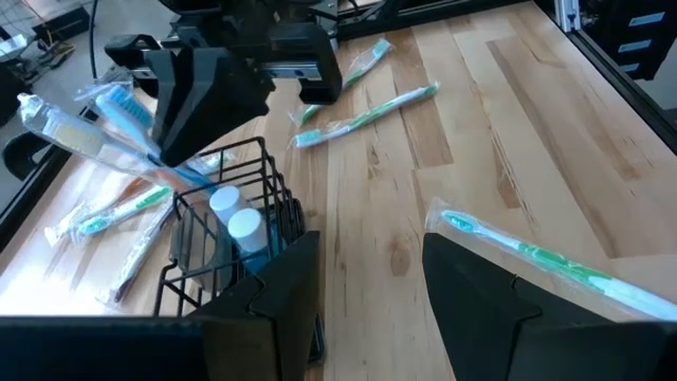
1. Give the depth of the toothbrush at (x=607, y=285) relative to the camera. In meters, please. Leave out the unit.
0.24
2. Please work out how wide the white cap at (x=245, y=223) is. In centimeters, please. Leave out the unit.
2
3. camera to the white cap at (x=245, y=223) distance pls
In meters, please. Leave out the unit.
0.22
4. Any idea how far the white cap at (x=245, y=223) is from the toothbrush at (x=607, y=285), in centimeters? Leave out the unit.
25
